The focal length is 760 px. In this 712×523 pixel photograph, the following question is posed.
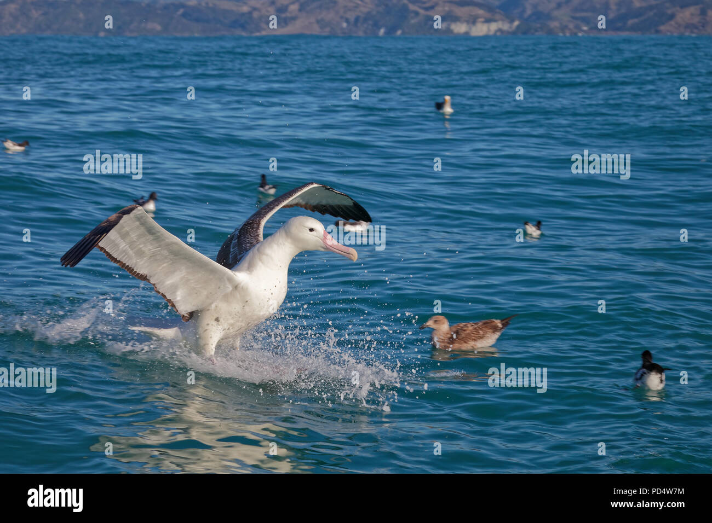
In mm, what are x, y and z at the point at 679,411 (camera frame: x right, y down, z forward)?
(3838, 1781, 9031)

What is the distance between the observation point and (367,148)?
78.3 ft

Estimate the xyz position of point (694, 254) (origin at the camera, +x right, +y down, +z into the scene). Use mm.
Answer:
(6721, -136, 15125)

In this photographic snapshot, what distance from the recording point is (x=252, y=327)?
9906mm

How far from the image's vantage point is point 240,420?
27.8 feet

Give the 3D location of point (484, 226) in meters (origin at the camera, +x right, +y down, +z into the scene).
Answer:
(2.85, -0.77, 16.89)

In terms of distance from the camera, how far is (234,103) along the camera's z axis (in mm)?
31547

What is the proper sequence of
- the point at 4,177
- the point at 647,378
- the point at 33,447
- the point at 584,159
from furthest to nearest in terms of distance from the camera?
the point at 584,159, the point at 4,177, the point at 647,378, the point at 33,447

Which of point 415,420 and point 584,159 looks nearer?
point 415,420

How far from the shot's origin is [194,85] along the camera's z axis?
125 feet

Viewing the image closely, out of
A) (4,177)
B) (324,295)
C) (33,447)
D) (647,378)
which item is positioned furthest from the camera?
(4,177)

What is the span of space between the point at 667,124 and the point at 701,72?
82.9ft

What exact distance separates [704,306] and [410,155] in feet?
40.8

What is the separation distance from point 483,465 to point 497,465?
0.14 m

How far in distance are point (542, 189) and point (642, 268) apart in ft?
19.8

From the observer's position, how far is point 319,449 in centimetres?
787

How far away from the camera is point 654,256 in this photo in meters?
15.1

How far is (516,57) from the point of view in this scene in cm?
6800

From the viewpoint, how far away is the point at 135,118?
2616cm

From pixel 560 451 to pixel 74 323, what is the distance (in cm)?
690

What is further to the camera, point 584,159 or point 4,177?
point 584,159

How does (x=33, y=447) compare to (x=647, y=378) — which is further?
(x=647, y=378)

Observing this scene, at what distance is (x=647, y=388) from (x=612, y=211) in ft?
31.6
